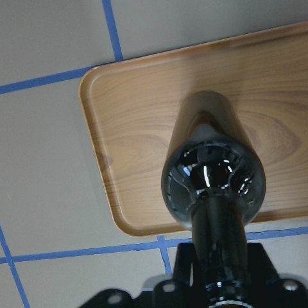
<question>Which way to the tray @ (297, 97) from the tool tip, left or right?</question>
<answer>right</answer>
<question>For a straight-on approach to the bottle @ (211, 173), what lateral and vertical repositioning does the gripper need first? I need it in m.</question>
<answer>0.004 m left and 0.044 m up</answer>
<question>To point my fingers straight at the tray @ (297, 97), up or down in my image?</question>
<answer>up</answer>
